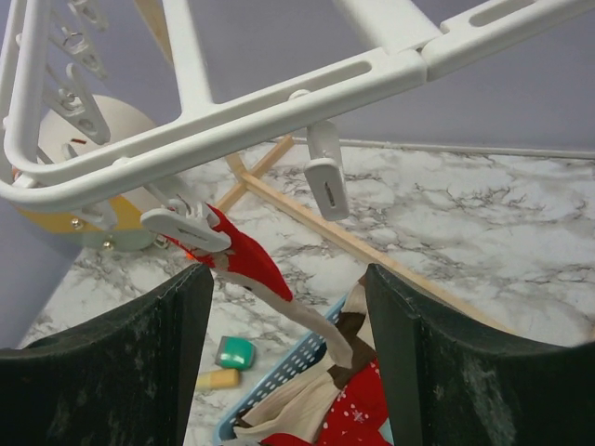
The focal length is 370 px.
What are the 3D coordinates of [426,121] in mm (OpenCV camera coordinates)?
(224, -186, 646)

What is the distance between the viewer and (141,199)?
0.590 m

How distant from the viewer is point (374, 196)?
64.8cm

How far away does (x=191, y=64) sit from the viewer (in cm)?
15.5

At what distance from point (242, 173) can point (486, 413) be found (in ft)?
2.190

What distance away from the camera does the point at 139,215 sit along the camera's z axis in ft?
1.946

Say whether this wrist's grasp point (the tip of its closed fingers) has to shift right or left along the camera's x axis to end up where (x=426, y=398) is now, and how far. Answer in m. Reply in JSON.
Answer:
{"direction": "right", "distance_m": 0.033}

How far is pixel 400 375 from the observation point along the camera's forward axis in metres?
0.097

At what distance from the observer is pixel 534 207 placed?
0.561 m

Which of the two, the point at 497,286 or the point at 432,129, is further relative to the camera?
the point at 432,129

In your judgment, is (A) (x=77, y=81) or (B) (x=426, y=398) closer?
(B) (x=426, y=398)

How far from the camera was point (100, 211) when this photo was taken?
0.504 ft

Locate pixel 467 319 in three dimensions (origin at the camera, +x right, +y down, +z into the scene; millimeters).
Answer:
(40, 22, 86)

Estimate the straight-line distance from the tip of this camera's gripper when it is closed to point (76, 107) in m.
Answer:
0.186

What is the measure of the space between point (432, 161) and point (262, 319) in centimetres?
40.8

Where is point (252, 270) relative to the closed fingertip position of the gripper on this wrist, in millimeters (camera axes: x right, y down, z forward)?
(-22, 7, 64)

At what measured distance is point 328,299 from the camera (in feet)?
1.854

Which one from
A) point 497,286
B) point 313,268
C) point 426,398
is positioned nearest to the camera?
point 426,398

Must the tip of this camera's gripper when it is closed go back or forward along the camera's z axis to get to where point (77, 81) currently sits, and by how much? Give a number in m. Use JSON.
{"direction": "forward", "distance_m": 0.082}

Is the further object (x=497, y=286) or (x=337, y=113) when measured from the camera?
(x=497, y=286)

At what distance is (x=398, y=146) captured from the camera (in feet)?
2.287

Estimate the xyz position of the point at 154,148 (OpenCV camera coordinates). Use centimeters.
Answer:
(-5.6, -3.0, 13.9)

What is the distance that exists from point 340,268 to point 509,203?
289 millimetres

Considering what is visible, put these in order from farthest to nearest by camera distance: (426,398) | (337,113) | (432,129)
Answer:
(432,129), (337,113), (426,398)

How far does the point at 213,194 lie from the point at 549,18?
0.675 metres

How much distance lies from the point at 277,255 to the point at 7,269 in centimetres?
51.8

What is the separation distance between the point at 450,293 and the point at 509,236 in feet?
0.430
